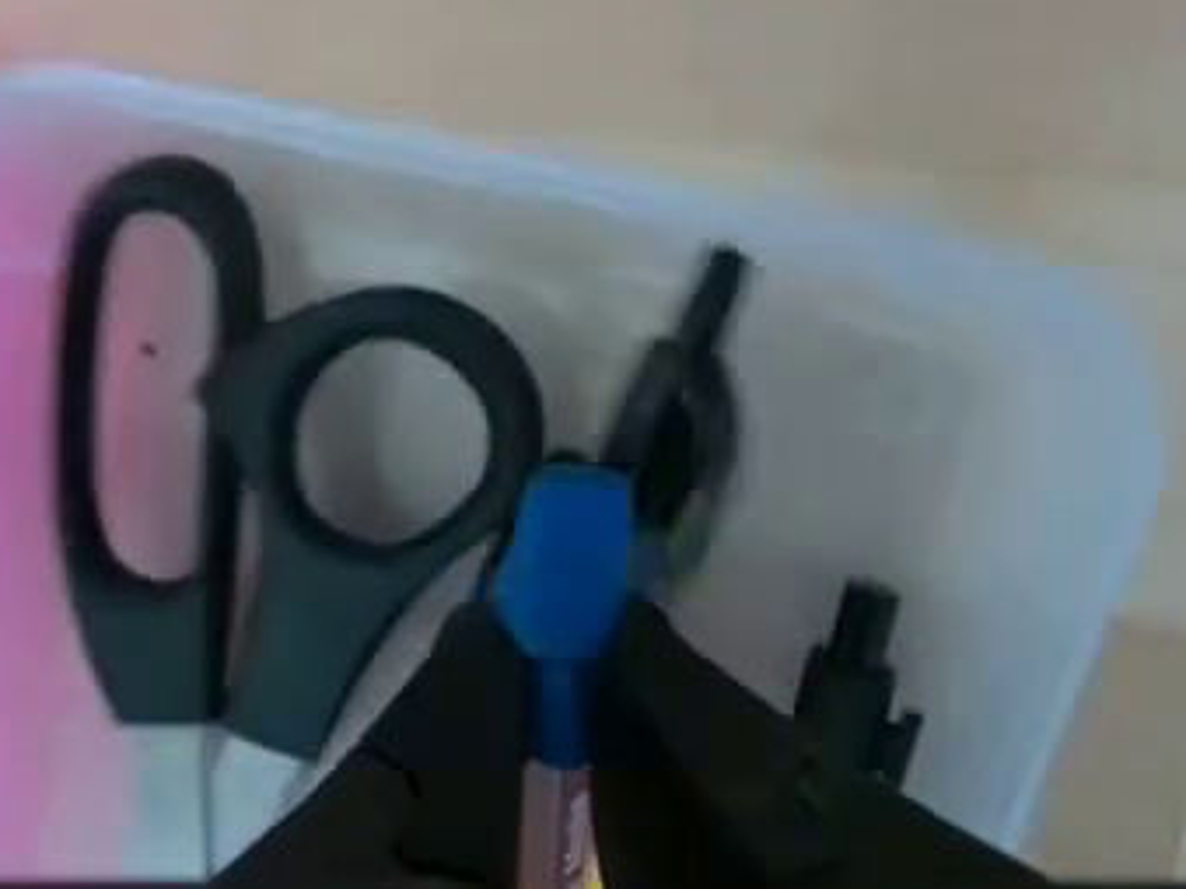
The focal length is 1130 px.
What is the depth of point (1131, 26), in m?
0.113
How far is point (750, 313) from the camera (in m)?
0.131
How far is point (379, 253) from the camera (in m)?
0.144
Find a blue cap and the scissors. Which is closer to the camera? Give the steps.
Blue cap: at (565, 565), depth ~ 9.4 cm
Scissors: at (225, 729), depth ~ 15.1 cm
Depths: 9.4 < 15.1
Closer: blue cap
